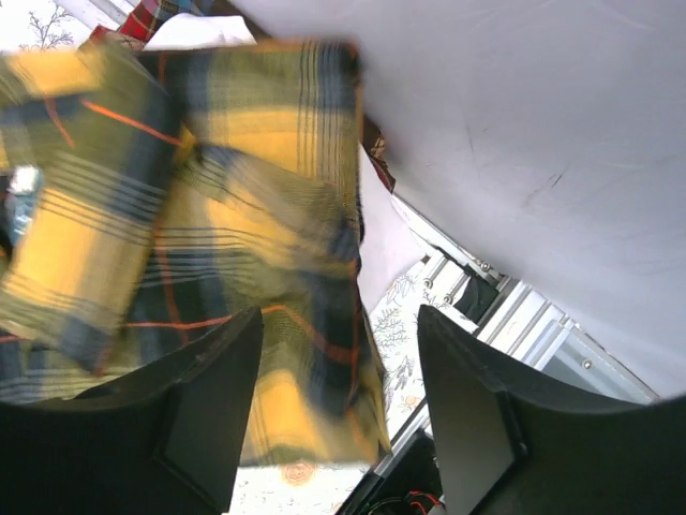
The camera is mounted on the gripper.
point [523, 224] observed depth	26 centimetres
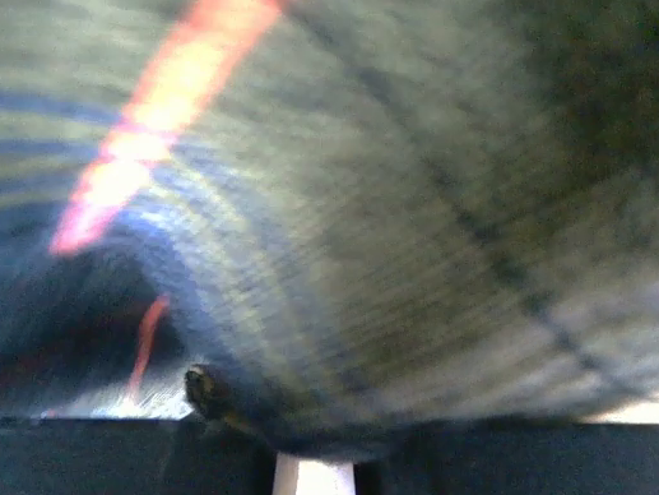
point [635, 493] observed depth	3 centimetres
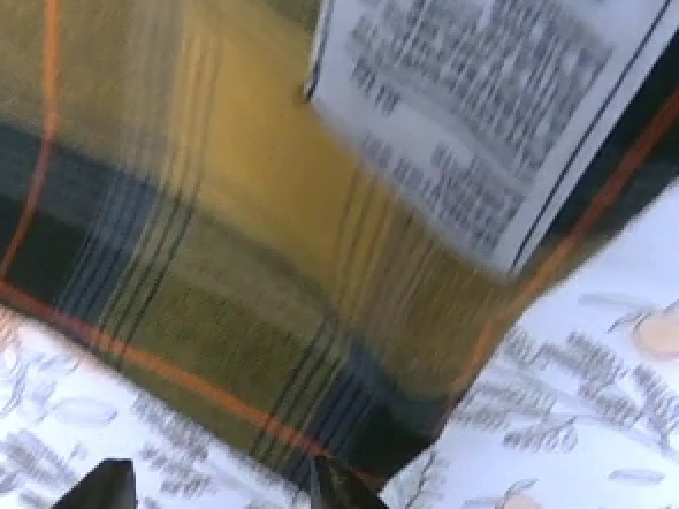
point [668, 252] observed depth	19 centimetres
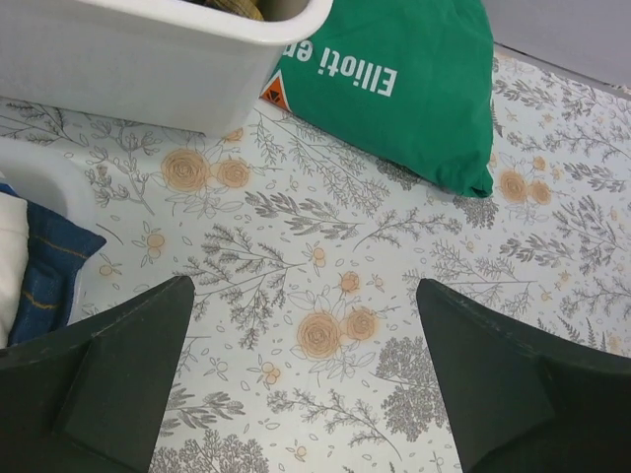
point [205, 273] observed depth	32 centimetres
